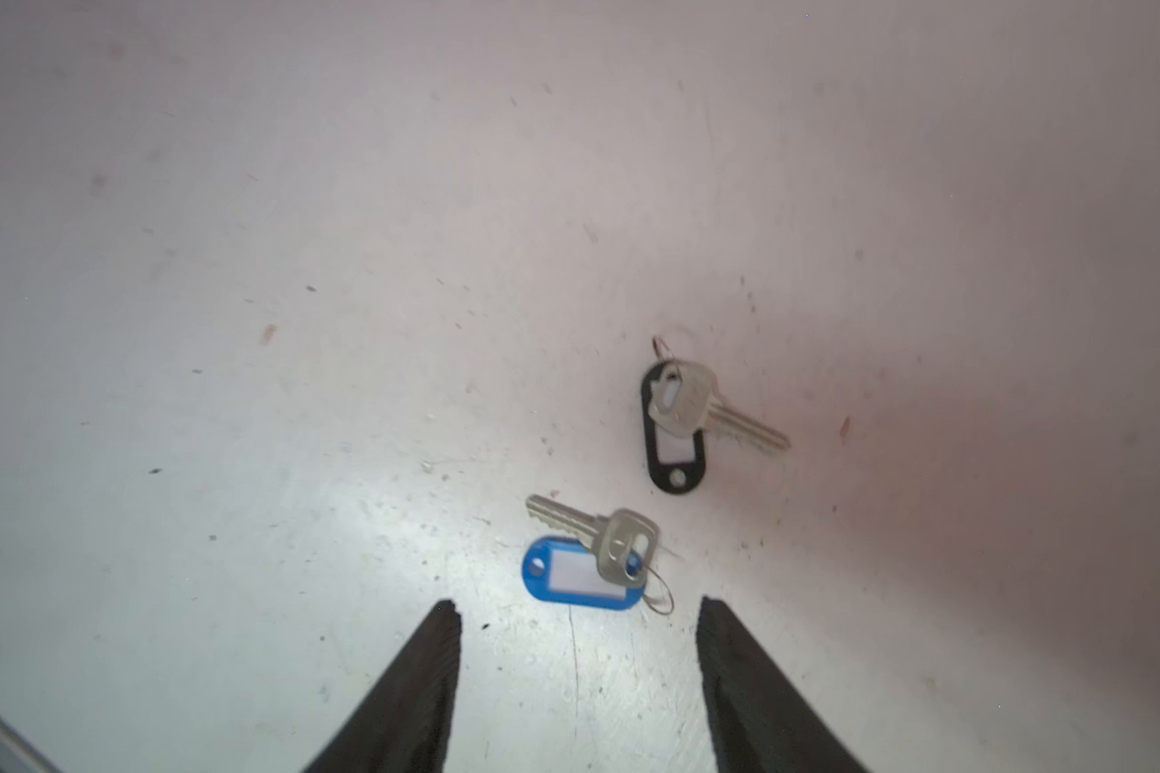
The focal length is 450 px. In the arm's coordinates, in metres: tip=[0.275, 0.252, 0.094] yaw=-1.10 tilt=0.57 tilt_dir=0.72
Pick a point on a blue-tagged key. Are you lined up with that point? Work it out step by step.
Blue-tagged key: pixel (584, 561)
Going straight down, the gripper lands at: (600, 526)
Gap right in the picture ≈ -0.007 m
Gap up in the picture ≈ -0.013 m
Picture right, in the arm's axes = (cos(yaw), sin(yaw)) = (cos(-1.10), sin(-1.10)) = (0.454, -0.891)
Picture up, in the arm's axes = (-sin(yaw), cos(yaw)) = (0.891, 0.454)
Move = gap right * picture right + gap up * picture up = -0.007 * (0.454, -0.891) + (-0.013) * (0.891, 0.454) = (-0.015, 0.000) m
Target = tip + move = (0.275, 0.252) + (-0.015, 0.000) = (0.260, 0.252) m
Length of the move = sqrt((-0.015)^2 + 0.000^2) = 0.015 m
Lined up (within 0.02 m)? 0.015 < 0.02, so yes
